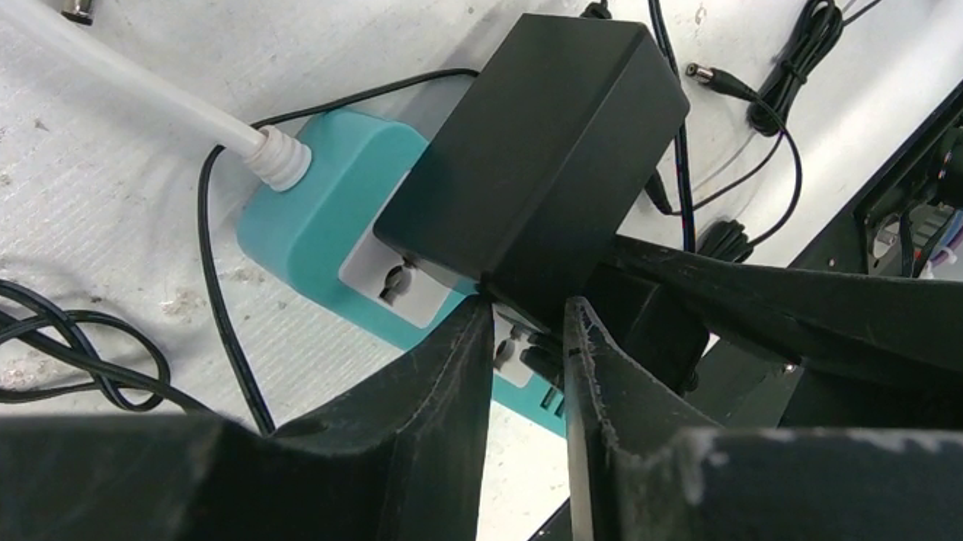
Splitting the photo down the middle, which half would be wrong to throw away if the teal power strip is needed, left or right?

Left

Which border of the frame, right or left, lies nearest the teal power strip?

Left

